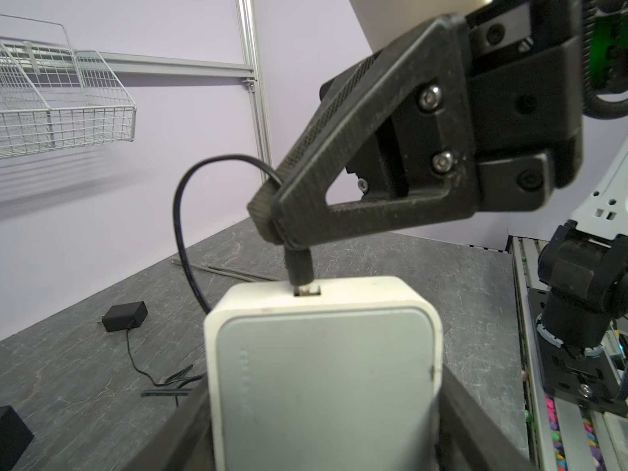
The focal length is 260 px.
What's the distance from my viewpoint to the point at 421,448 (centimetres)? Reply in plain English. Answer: The point at 421,448 lies at roughly 8.3 centimetres from the camera.
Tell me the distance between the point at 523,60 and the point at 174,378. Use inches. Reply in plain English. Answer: A straight line from the point at 523,60 to the point at 174,378 would be 17.0 inches long.
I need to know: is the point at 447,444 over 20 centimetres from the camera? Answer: No.
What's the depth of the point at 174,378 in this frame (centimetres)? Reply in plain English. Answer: Along the camera's viewing axis, the point at 174,378 is 35.5 centimetres out.
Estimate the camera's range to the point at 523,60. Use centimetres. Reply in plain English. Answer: The range from the camera to the point at 523,60 is 8.2 centimetres.
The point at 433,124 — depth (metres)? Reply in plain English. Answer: The point at 433,124 is at a depth of 0.090 metres.
